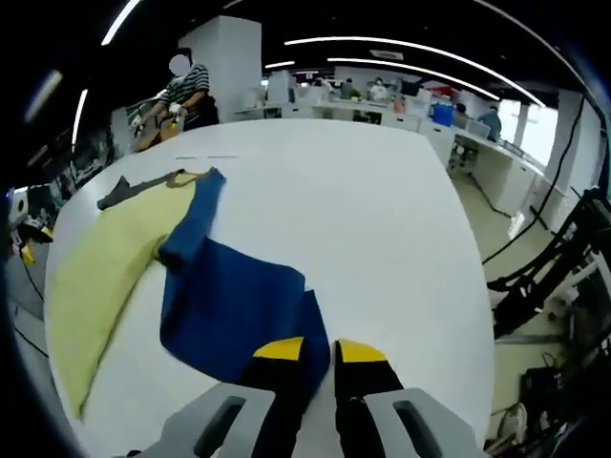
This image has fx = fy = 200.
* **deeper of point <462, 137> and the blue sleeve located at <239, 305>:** point <462, 137>
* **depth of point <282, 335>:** 4.4 in
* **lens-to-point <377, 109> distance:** 65.2 in
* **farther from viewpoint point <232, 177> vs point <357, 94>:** point <357, 94>
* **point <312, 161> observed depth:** 14.1 in
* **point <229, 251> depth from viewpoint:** 6.8 in
